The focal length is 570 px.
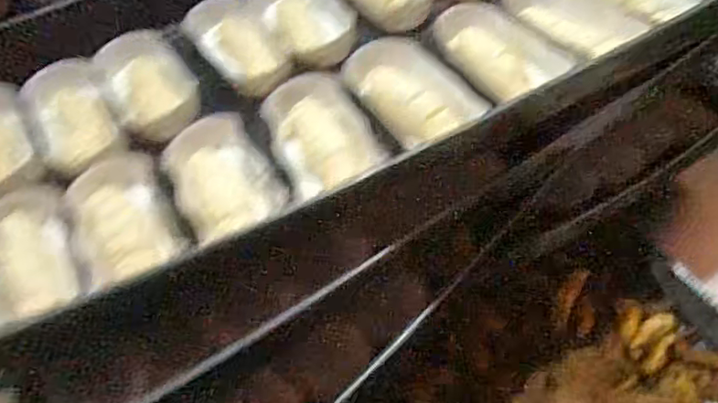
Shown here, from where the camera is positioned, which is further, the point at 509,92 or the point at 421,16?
the point at 421,16

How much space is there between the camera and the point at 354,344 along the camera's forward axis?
49.2 centimetres

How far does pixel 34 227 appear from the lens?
1.481ft

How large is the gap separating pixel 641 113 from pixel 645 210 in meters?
0.110

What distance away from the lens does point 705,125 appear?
0.619 m

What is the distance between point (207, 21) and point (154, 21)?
0.060 metres

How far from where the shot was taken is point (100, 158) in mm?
495

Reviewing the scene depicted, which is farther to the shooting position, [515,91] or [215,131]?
[215,131]

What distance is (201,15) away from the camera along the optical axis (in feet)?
1.948

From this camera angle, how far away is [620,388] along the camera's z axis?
1.833 feet

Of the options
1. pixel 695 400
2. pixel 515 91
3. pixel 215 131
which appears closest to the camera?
pixel 515 91

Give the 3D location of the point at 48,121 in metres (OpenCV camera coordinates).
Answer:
(-0.273, -0.073, 0.517)

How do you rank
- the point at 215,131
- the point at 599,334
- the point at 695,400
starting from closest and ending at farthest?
the point at 215,131 < the point at 695,400 < the point at 599,334

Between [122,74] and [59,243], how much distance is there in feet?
0.628

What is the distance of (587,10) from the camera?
51.5 cm

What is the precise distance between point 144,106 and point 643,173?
521mm

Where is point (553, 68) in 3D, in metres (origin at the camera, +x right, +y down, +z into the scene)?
(0.163, -0.112, 0.454)

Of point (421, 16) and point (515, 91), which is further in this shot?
point (421, 16)

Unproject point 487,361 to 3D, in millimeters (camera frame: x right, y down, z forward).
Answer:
(127, 155, 561)

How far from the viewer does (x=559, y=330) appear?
0.590 metres

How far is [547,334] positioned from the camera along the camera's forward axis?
1.919 ft

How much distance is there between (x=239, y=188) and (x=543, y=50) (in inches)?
11.14

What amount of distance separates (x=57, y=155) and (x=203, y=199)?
14.5 cm
